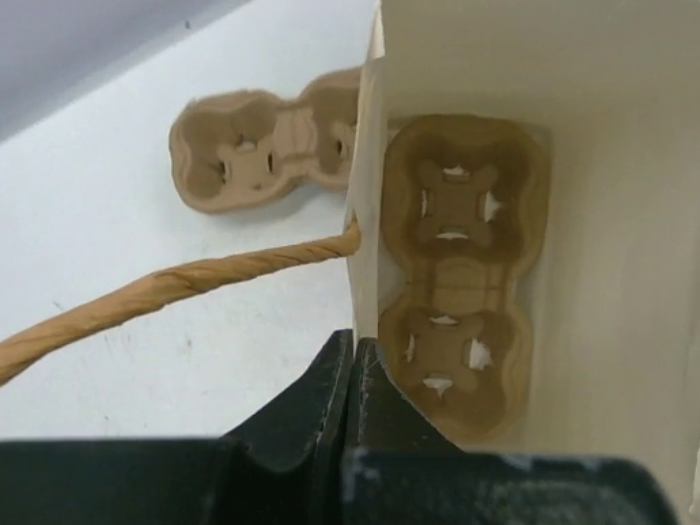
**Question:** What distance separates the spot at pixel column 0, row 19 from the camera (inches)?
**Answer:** 19.3 inches

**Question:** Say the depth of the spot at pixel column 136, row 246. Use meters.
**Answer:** 0.504 meters

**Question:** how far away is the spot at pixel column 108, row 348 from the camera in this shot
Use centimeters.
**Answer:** 48.3 centimeters

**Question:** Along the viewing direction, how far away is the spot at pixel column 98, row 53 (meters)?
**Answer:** 0.564 meters

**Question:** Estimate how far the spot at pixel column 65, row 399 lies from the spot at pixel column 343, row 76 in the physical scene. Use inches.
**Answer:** 14.6 inches

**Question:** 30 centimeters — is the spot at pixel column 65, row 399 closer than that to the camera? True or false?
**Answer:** false

